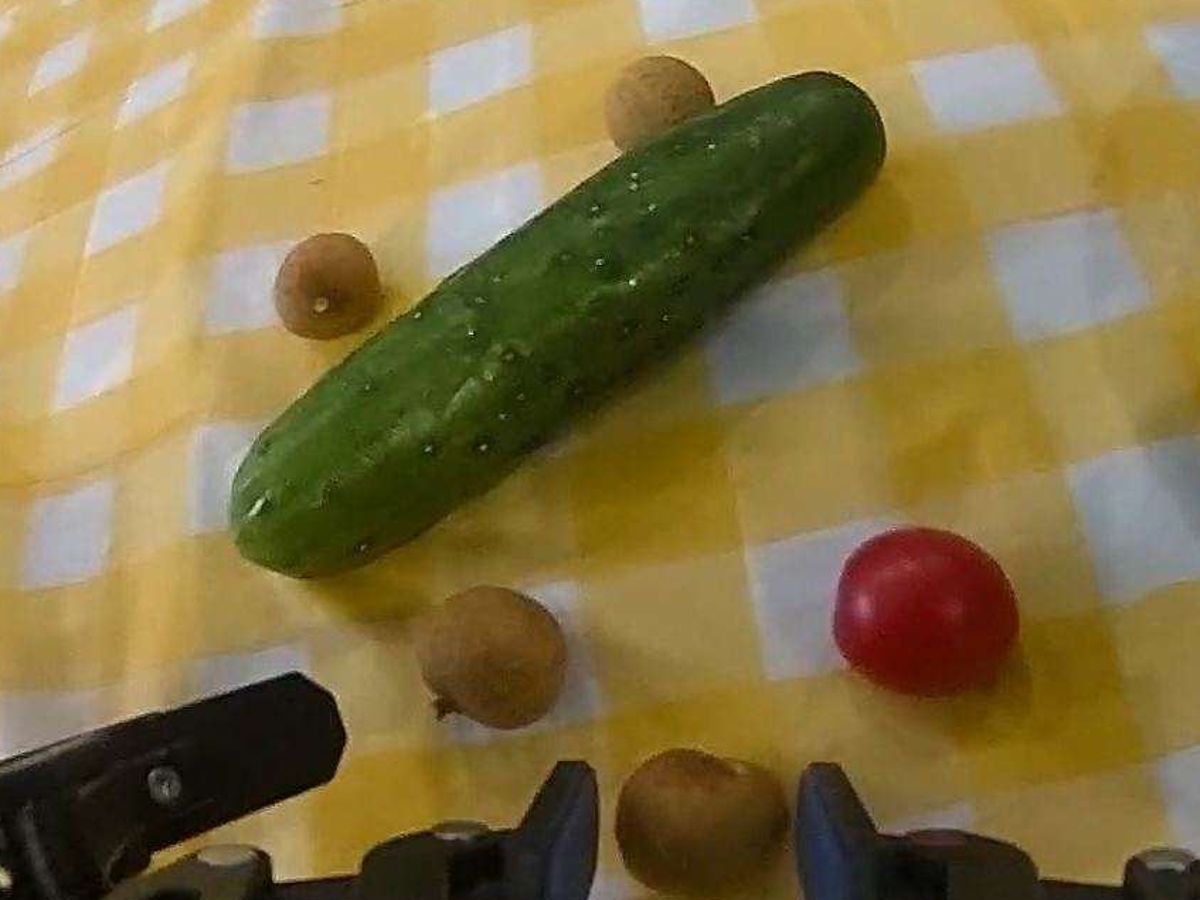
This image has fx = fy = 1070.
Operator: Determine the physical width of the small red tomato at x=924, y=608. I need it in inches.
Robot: Around 1.2 inches
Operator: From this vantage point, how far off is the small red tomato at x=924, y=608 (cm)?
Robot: Around 16.6 centimeters
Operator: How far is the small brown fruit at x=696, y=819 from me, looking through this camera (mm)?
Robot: Around 160 millimeters
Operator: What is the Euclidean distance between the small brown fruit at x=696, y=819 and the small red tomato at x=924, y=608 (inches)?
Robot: Around 1.9 inches
